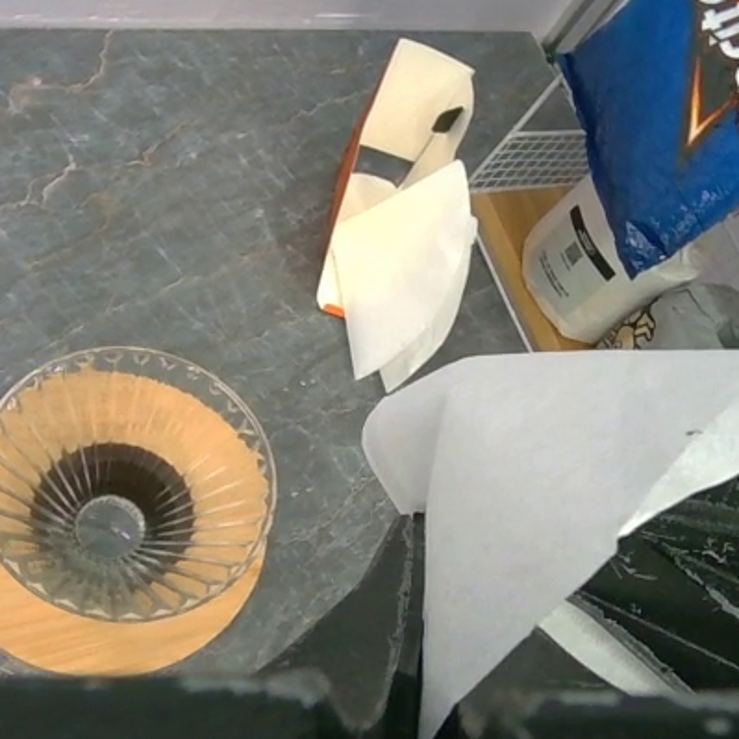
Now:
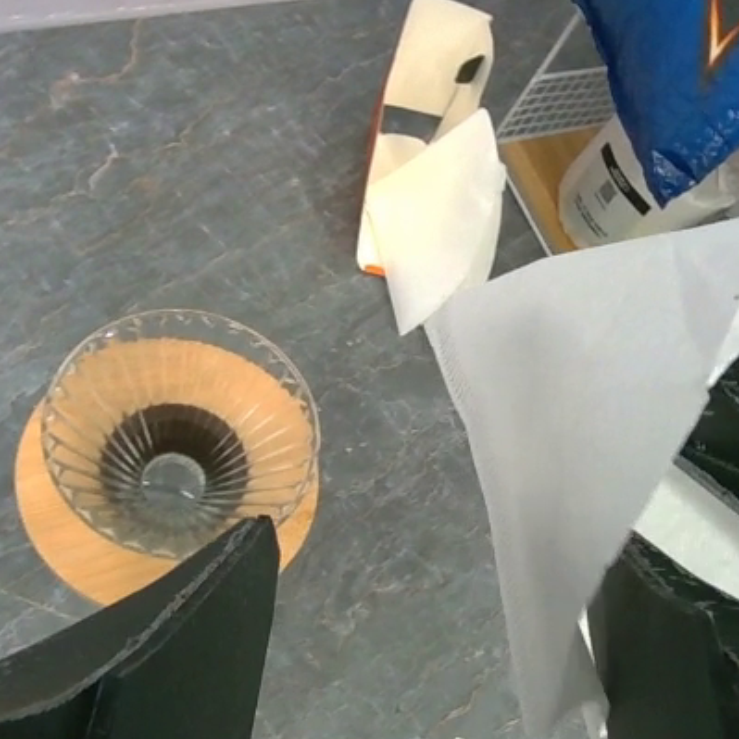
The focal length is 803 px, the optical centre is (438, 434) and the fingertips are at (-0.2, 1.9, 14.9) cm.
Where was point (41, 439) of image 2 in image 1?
out of view
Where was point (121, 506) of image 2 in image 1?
[51, 554]
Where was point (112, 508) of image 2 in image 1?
[41, 557]
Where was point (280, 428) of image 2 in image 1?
[233, 481]
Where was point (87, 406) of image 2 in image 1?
[25, 442]
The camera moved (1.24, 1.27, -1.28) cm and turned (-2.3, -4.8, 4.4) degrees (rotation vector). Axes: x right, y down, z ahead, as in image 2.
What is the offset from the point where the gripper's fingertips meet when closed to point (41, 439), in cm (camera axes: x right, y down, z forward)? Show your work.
Same point in image 1: out of view, so can't triangulate
Estimated depth: about 31.1 cm
Right of the camera = (x - centre x) * depth / focal length = (41 - 438) * 31.1 / 803 = -15.4 cm
Down from the camera = (y - centre y) * depth / focal length = (439 - 434) * 31.1 / 803 = 0.2 cm
Offset = (right, down, depth) - fingertips = (-15.4, 0.2, 31.1) - (-0.2, 1.9, 14.9) = (-15.2, -1.7, 16.2) cm
Between the fingers? no
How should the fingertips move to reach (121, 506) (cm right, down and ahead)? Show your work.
Same point in image 1: (51, 554)
Lens distortion: small
Without the rotation = (51, 554) rotated by (2.3, 4.8, -4.4) degrees = (141, 543)
Parallax in y = 543 - 506 = 37 px
Pixels from centre = 543 - 434 = 109 px
Depth = (focal length * move down - pixels from centre * move ahead) / parallax = (803 * 1.27 - 109 * (-1.28)) / 37 = (1019.81 - (-139.52)) / 37 = 1159.33 / 37 = 31.3 cm
Right of the camera = (x - centre x) * depth / focal length = (121 - 438) * 31.3 / 803 = -12.4 cm
Down from the camera = (y - centre y) * depth / focal length = (506 - 434) * 31.3 / 803 = 2.8 cm
Offset = (right, down, depth) - fingertips = (-12.4, 2.8, 31.3) - (-0.2, 1.9, 14.9) = (-12.2, 0.9, 16.4) cm
Between the fingers? no
